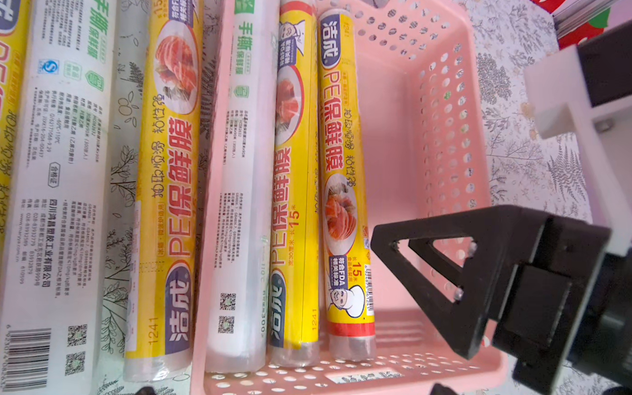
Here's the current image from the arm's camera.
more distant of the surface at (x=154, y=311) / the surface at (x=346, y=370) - The surface at (x=346, y=370).
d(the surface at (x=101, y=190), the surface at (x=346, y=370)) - 20cm.
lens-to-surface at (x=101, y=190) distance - 18cm.
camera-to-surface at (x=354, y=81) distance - 30cm.
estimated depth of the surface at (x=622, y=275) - 12cm.
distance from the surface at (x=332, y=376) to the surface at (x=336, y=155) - 16cm.
